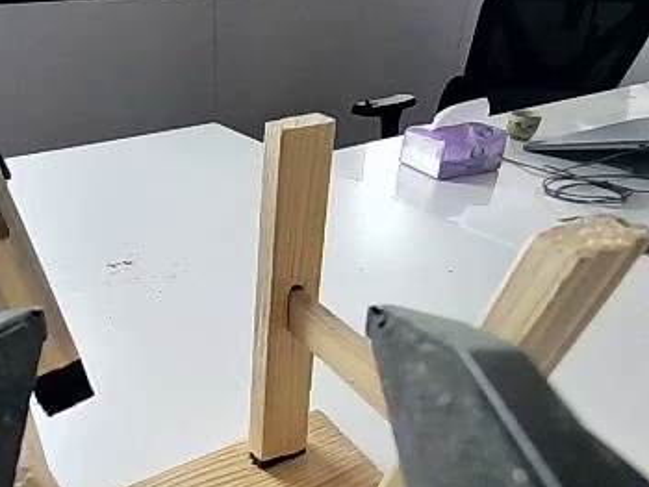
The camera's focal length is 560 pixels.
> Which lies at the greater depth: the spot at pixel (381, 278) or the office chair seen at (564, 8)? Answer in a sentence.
Between the spot at pixel (381, 278) and the office chair seen at (564, 8), the more distant from the lens is the office chair seen at (564, 8).
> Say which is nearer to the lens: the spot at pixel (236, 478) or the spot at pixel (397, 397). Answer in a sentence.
In the comparison between the spot at pixel (236, 478) and the spot at pixel (397, 397), the closer to the camera is the spot at pixel (397, 397).
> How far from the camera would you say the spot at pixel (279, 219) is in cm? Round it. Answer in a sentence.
In camera coordinates, the spot at pixel (279, 219) has a depth of 27 centimetres.
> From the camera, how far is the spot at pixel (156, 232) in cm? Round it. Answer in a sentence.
The range from the camera to the spot at pixel (156, 232) is 68 centimetres.
